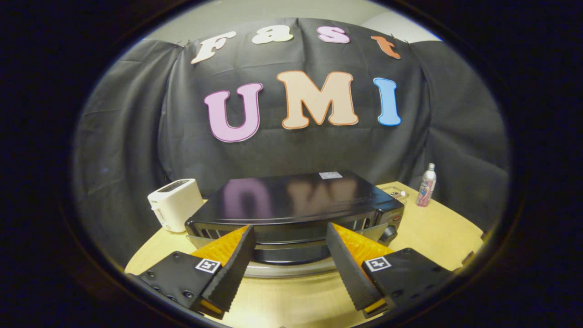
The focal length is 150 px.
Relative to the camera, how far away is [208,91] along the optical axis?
580mm

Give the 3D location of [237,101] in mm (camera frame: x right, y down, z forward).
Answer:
(-276, -375, 603)

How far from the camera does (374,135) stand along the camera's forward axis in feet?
2.216

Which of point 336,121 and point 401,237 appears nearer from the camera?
point 401,237

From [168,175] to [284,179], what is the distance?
845 millimetres

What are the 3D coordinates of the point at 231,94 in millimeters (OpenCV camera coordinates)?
(-314, -425, 590)

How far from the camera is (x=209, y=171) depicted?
0.702m

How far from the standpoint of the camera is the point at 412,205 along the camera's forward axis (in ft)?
1.574

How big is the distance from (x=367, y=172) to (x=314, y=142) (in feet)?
1.129

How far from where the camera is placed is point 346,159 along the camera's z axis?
2.316 ft

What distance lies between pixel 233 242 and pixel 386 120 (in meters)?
0.849

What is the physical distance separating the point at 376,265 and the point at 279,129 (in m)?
0.658

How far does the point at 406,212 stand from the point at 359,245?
1.757ft

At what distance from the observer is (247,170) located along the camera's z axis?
0.702m

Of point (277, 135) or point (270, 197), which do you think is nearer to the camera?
point (270, 197)

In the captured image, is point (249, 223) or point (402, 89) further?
point (402, 89)

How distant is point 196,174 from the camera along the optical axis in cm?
70.2

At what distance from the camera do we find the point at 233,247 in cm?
9.5

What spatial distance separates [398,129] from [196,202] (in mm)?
1082

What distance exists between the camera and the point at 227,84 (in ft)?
1.880

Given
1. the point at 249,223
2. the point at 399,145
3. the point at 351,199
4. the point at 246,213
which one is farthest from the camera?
the point at 399,145

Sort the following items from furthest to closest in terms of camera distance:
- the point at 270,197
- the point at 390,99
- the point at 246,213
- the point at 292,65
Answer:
1. the point at 390,99
2. the point at 292,65
3. the point at 270,197
4. the point at 246,213

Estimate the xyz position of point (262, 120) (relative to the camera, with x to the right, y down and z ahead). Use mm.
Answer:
(-149, -259, 630)
